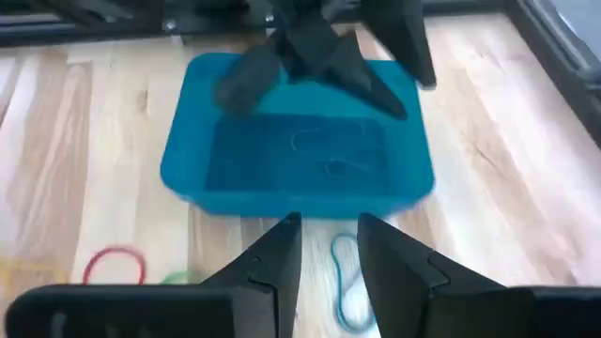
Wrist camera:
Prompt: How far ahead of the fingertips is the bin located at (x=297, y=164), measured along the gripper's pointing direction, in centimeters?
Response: Approximately 16.7cm.

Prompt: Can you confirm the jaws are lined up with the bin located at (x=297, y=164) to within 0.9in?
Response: No.

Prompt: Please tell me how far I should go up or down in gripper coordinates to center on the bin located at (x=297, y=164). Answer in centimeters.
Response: 3.7cm down.

